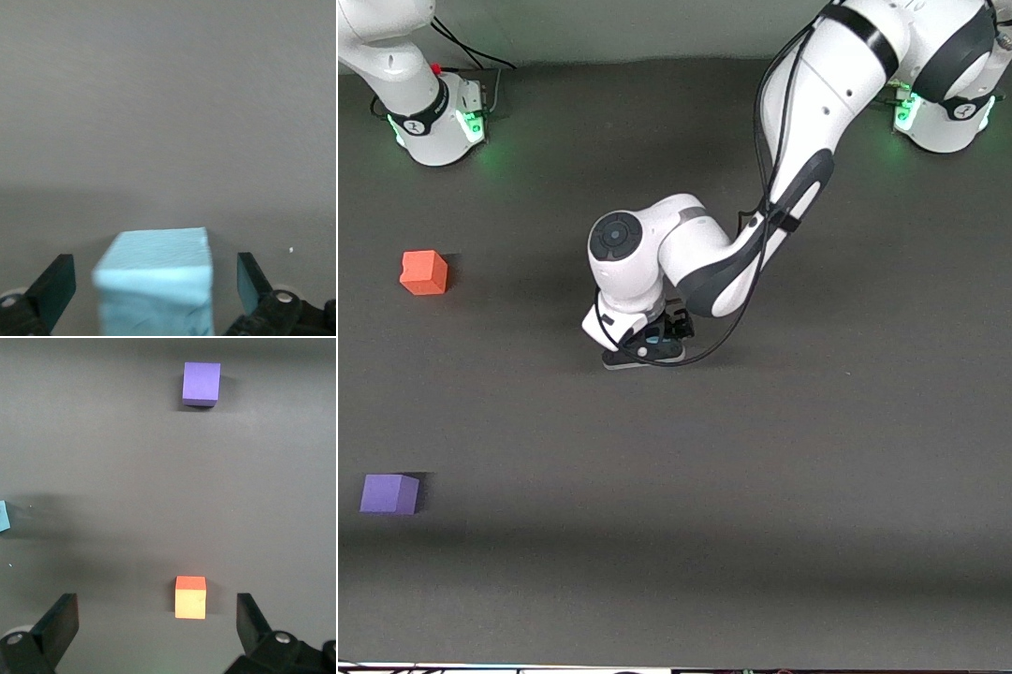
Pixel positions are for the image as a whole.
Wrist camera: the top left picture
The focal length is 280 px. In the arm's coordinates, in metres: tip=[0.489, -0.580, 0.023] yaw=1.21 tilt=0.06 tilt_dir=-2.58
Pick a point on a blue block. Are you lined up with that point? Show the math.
Blue block: pixel (155, 296)
Going straight down, the gripper lands at: (157, 271)
Error right in the picture ≈ 0.002 m
Error up in the picture ≈ 0.001 m
Picture right, in the arm's axes = (cos(yaw), sin(yaw)) = (cos(1.21), sin(1.21)) = (0.353, 0.936)
Picture up, in the arm's axes = (-sin(yaw), cos(yaw)) = (-0.936, 0.353)
Move = error right × picture right + error up × picture up = 0.002 × (0.353, 0.936) + 0.001 × (-0.936, 0.353) = (0.000, 0.002) m
Target = tip + move = (0.489, -0.580) + (0.000, 0.002) = (0.489, -0.578) m
Length of the move = √(0.000² + 0.002²) = 0.002 m
Lined up (within 0.02 m)? 0.002 < 0.02, so yes
